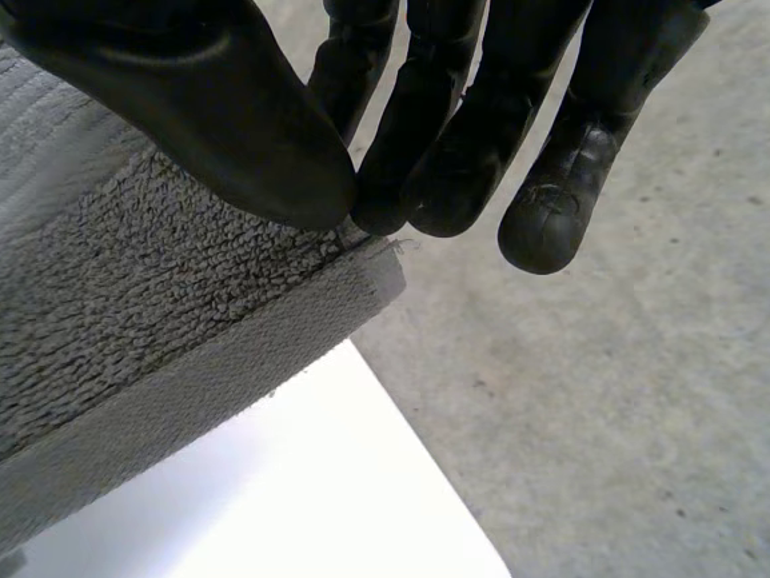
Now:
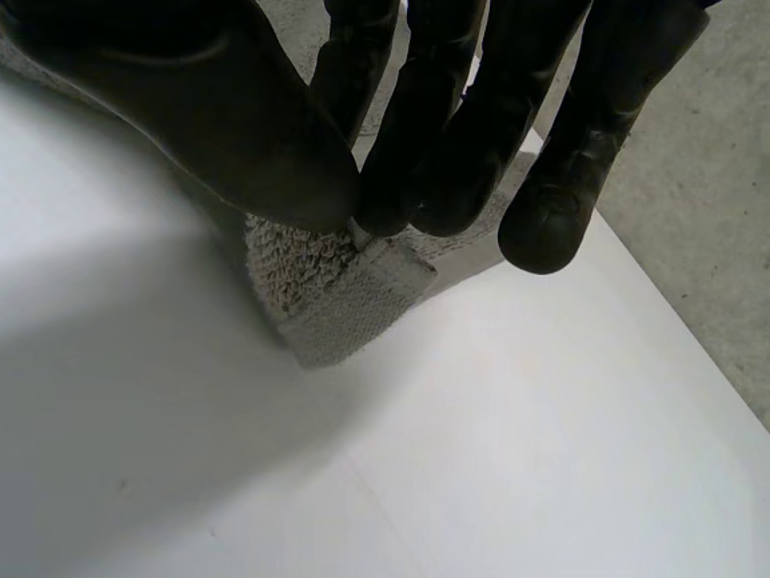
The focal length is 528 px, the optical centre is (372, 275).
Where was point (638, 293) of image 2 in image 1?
[361, 417]
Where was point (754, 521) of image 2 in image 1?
out of view
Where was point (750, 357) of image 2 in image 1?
[468, 464]
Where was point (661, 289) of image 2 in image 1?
[397, 402]
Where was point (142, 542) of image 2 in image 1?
out of view
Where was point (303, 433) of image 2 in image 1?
out of view
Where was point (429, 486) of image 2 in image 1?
out of view
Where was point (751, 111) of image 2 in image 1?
[457, 253]
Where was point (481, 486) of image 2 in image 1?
out of view
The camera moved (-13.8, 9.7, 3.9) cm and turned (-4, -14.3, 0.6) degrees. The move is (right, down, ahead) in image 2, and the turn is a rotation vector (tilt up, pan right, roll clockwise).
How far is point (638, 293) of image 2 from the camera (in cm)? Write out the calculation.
Same point in image 1: (361, 417)
Lens distortion: small
Corrected for the turn = (361, 417) rotated by (4, 14.3, -0.6) degrees = (495, 381)
Parallax in x = 495 - 638 = -143 px
Pixels from centre = 495 - 372 = 123 px
Depth = (focal length · move right - pixels from centre · move ahead) / parallax = (528 · (-13.8) - 123 · 3.9) / (-143) = (-7286.4 - 479.7) / (-143) = -7766.1 / (-143) = 54.3 cm
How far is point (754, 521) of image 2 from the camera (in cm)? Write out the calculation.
Same point in image 1: out of view, so can't triangulate
Depth by eye ≈ 39.1 cm
